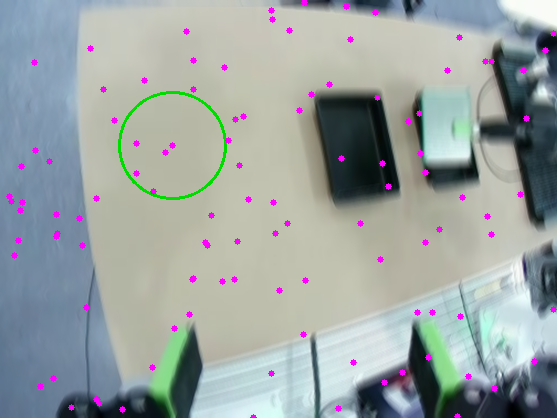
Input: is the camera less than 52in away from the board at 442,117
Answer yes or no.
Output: Yes.
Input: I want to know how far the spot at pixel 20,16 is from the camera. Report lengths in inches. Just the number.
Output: 48.6
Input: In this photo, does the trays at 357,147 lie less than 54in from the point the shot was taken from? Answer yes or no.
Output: Yes.
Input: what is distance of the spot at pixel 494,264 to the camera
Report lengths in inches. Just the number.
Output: 31.9
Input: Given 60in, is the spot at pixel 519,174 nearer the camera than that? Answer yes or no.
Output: Yes.
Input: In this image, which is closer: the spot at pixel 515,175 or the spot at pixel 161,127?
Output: spot at pixel 161,127
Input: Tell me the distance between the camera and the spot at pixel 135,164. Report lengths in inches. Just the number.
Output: 22.1
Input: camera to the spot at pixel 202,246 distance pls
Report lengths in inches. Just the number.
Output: 23.2
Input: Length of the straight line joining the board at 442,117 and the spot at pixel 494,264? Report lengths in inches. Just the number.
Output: 16.7
